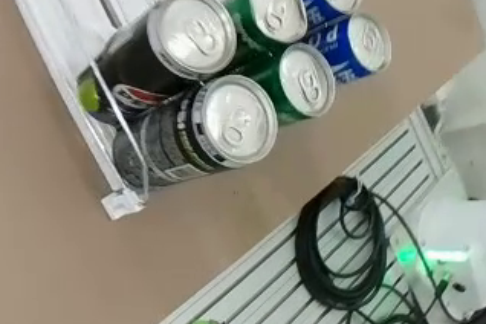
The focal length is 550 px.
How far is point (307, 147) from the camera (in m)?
0.565
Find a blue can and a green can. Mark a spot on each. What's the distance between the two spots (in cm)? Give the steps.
Blue can: at (352, 43), depth ~ 41.4 cm
Green can: at (268, 12), depth ~ 36.0 cm
Offset in the image plane ~ 6.2 cm
Depth offset = 41.4 - 36.0 = 5.4 cm
Straight-line distance = sqrt(offset in the image plane**2 + depth offset**2) = sqrt(6.2**2 + 5.4**2) = 8.2 cm
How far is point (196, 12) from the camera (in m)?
0.316
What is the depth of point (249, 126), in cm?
32.8
